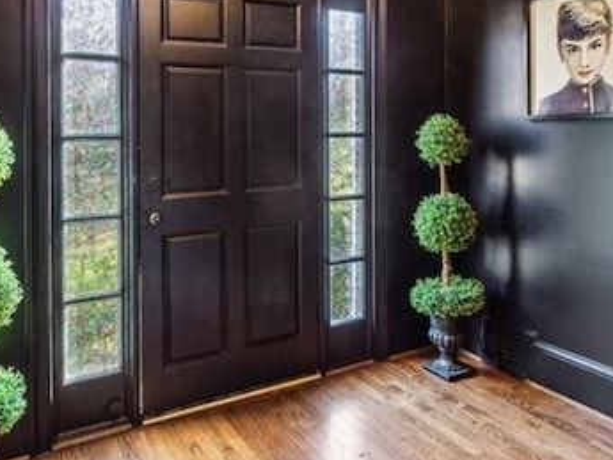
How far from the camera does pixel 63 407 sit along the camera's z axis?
2.58m

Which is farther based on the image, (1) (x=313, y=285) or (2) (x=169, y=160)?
(1) (x=313, y=285)

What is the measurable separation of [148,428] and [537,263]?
2.10 metres

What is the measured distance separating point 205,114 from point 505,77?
1.66m

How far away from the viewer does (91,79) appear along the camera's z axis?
97.8 inches

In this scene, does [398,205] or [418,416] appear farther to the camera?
[398,205]

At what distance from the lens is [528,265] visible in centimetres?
308

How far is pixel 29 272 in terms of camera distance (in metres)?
2.42

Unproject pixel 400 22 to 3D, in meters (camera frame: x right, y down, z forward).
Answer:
(0.55, -1.22, 3.21)

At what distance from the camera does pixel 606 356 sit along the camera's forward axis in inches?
107

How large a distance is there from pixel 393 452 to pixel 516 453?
507mm

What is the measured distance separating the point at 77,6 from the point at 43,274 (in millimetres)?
1166

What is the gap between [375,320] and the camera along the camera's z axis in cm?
338

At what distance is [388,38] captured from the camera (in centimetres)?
318

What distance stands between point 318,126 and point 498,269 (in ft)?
4.27

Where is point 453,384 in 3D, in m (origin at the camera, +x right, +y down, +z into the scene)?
(0.78, 0.81, 3.11)

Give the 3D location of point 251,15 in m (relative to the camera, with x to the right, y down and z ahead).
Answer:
(-0.28, -1.09, 2.79)

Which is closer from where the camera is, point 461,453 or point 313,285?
point 461,453

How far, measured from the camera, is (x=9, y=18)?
2271 mm

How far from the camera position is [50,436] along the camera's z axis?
254 centimetres

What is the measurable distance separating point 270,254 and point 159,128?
34.5 inches
